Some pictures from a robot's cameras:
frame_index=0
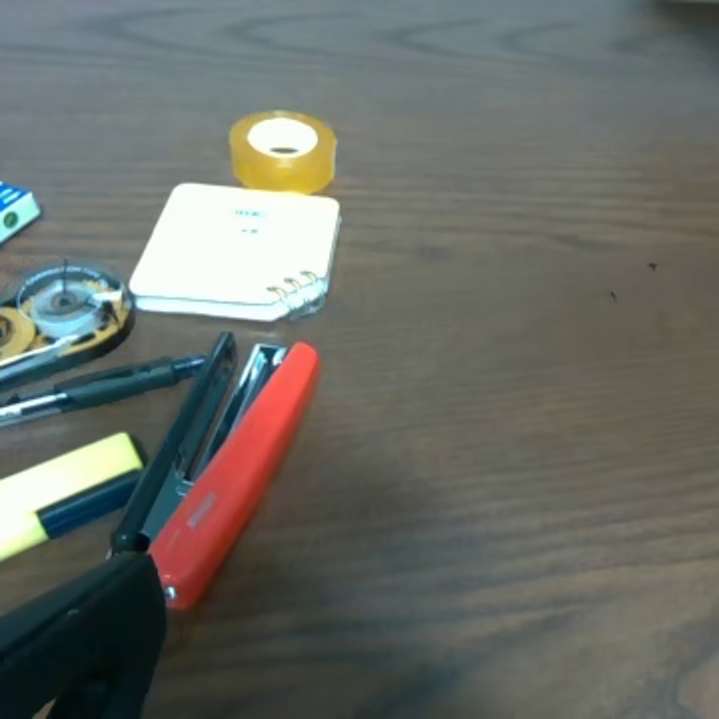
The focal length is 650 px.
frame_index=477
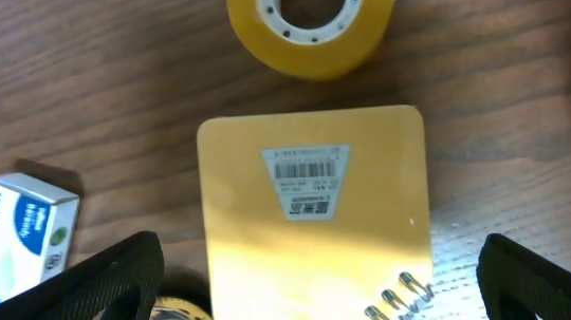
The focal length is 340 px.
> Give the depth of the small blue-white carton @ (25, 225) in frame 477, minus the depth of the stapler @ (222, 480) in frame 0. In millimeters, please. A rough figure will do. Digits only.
-82
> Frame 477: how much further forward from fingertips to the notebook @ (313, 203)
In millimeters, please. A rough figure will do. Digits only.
24
